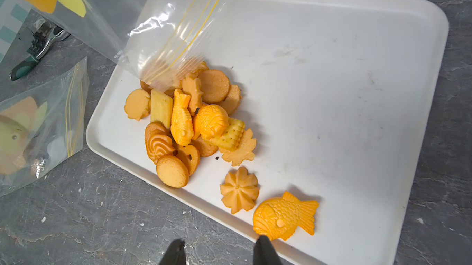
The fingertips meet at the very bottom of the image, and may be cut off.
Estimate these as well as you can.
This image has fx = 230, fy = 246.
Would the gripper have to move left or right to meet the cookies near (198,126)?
left
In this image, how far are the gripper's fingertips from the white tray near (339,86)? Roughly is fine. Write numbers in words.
twenty-two centimetres
